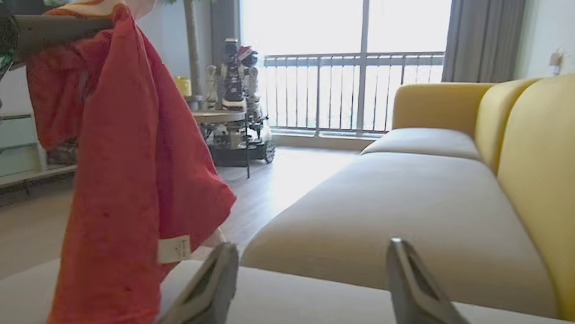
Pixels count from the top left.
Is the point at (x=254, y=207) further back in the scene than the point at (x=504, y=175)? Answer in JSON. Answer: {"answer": true}
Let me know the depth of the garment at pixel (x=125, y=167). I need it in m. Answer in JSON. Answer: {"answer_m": 0.33}
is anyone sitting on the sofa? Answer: No, nobody's on it
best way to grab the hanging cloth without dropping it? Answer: Pinch a thick fold firmly
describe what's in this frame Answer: A red cloth item with a white tag hangs at the left in front of a yellow sofa with pale seat cushions, with a robot-like machine and a bright railed window in the background.
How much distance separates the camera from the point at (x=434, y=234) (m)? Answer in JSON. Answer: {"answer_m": 0.70}
